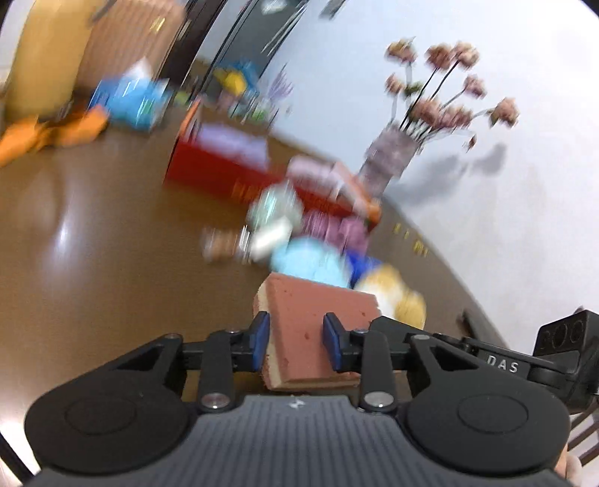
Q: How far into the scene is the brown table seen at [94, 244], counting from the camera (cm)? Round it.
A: approximately 20 cm
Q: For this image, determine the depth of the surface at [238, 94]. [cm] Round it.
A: approximately 227 cm
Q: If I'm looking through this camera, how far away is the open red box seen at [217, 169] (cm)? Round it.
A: approximately 32 cm
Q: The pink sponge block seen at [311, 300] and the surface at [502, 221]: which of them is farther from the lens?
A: the surface at [502, 221]
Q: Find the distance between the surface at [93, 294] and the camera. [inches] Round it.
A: approximately 7 in
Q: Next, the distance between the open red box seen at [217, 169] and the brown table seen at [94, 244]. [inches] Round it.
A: approximately 7 in
